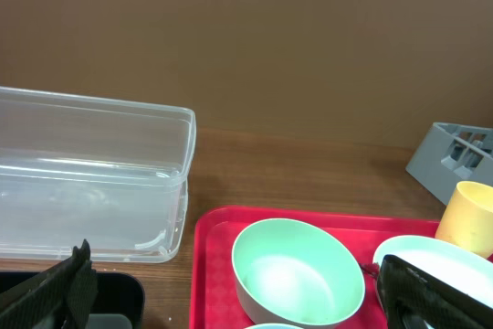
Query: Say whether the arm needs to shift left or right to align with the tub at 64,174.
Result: Confirmed: left.
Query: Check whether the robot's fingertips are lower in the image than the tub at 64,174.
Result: Yes.
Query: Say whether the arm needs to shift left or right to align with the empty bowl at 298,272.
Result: Confirmed: right.
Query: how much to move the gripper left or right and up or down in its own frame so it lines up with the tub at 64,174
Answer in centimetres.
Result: It's 14.2 cm left and 4.1 cm down.
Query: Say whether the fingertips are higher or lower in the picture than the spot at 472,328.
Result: The fingertips are higher in the picture.
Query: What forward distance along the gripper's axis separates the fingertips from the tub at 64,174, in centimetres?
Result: The tub at 64,174: 14.4 cm.
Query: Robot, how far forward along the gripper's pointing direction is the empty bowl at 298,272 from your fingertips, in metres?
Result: 0.162 m more.
